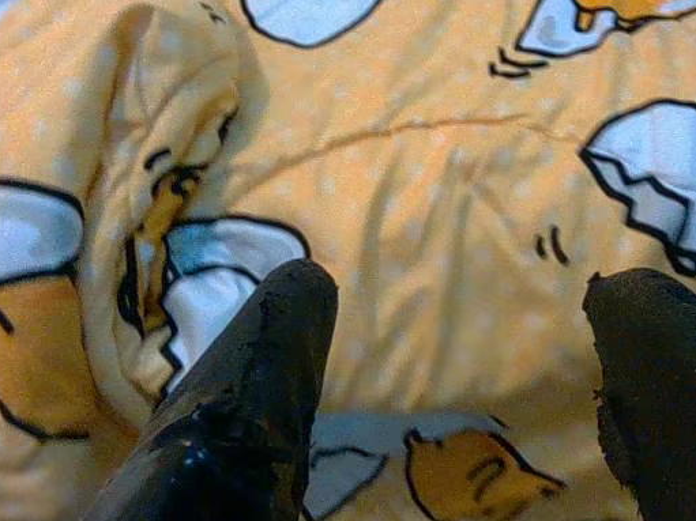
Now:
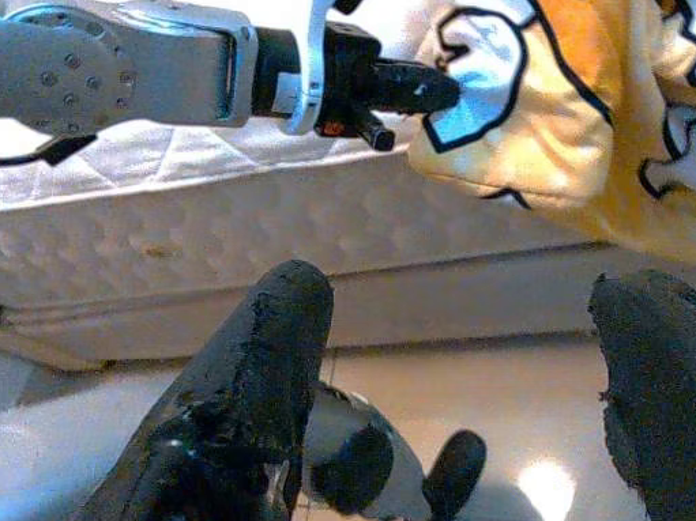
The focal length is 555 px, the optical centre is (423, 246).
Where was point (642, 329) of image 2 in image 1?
on the gripper
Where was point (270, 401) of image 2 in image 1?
on the gripper
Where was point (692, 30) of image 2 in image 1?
[172, 347]
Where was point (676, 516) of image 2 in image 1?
on the gripper
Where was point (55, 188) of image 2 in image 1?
out of view
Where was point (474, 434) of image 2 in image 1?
out of view
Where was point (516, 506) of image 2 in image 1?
out of view
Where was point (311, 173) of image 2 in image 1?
out of view
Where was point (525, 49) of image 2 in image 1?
out of view
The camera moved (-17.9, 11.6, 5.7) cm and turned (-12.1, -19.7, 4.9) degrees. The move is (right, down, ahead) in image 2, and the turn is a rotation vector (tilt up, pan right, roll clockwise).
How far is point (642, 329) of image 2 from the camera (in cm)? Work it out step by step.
In image 1: it moves with the camera, so can't triangulate
Depth by eye: about 8.3 cm
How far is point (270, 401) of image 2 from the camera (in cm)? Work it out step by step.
In image 1: it moves with the camera, so can't triangulate
Depth by eye: about 6.7 cm
